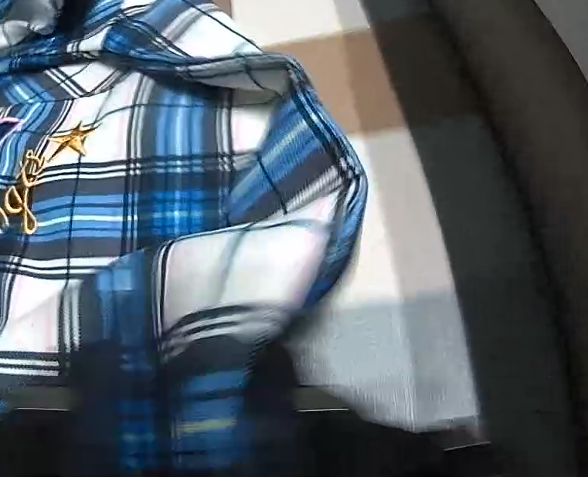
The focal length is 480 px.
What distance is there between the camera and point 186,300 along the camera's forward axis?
0.117 meters

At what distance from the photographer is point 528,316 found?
13.2 cm

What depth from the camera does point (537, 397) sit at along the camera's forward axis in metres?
0.121

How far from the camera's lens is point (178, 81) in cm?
19.2

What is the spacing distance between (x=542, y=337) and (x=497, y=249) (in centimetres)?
3.2

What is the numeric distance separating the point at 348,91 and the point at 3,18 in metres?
0.209

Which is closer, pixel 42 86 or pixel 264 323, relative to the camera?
pixel 264 323

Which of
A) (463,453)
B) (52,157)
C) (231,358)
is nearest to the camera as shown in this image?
(463,453)

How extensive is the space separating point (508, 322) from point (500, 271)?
17 mm

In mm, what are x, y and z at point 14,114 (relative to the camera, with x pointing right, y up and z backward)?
(-131, 58, -194)

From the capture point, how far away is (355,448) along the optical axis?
3.19 inches

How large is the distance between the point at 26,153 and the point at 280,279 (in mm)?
132

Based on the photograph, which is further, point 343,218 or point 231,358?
point 343,218

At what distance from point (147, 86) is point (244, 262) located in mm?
115

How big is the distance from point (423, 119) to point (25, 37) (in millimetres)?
216

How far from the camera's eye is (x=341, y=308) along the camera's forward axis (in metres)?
0.144

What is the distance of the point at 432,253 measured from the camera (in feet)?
0.486

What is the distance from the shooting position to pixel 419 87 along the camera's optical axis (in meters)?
0.182

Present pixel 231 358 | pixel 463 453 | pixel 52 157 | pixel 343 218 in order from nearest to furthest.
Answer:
pixel 463 453
pixel 231 358
pixel 343 218
pixel 52 157

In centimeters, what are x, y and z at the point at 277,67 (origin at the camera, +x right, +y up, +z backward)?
(-0.5, 6.4, -17.3)

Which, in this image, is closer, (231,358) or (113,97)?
(231,358)

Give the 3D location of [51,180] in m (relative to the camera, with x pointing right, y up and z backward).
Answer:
(-0.095, 0.022, -0.170)

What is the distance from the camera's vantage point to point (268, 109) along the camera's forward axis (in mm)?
183
